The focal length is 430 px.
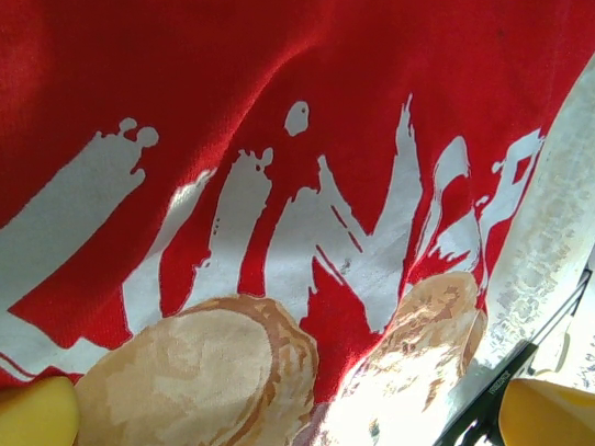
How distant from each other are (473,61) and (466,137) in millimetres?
27

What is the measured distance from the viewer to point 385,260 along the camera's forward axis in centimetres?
15.5

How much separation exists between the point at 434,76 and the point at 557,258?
36.6 centimetres

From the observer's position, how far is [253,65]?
89 mm

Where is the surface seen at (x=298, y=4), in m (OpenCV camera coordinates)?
(0.000, -0.046, 0.092)

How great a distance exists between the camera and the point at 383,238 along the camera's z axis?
0.149 meters

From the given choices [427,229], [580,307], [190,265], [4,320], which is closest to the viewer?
[4,320]

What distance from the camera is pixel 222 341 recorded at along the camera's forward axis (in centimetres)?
11.3

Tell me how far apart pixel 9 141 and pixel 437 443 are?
38.7 centimetres

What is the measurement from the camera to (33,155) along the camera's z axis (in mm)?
68

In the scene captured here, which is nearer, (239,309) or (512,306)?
(239,309)

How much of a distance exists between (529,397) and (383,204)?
72 mm

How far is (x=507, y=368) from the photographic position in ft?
1.465

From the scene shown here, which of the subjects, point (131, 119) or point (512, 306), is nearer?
point (131, 119)

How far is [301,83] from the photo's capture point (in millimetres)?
103

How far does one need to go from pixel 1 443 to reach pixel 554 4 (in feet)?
0.710

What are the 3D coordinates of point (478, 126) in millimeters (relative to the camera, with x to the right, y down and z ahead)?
(69, -37, 169)

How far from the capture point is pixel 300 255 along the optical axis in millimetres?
123

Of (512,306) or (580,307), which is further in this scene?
(580,307)

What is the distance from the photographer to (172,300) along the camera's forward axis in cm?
9.8

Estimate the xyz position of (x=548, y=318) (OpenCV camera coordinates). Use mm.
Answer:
(301, 115, 520)

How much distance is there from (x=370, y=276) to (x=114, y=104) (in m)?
0.104

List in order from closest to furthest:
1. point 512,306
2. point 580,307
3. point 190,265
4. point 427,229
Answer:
point 190,265
point 427,229
point 512,306
point 580,307
